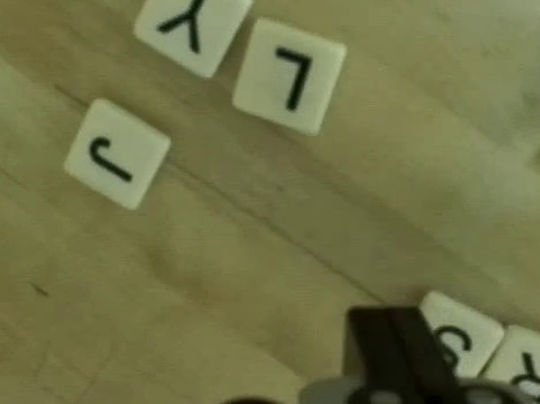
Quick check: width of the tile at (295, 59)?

Around 1.9 cm.

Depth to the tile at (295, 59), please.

Around 16.8 cm.

